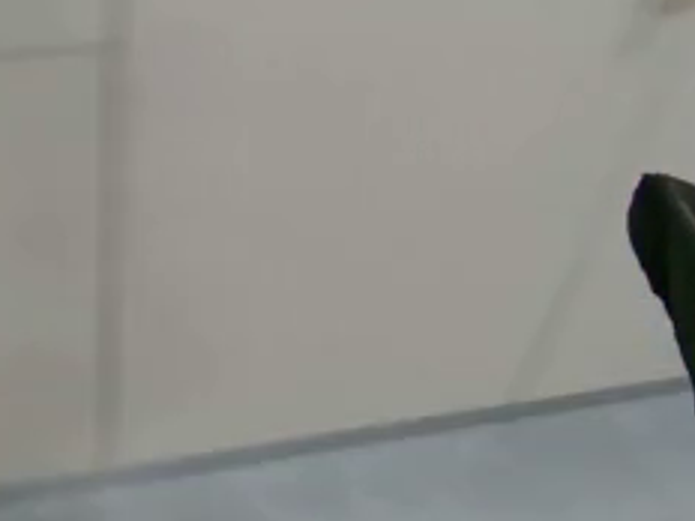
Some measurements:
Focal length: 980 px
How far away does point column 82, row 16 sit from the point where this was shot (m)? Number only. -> 0.575
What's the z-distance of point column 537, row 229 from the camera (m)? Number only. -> 0.926
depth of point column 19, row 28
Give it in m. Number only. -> 0.565
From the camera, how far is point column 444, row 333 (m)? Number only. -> 0.997
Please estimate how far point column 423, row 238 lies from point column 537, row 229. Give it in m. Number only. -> 0.118
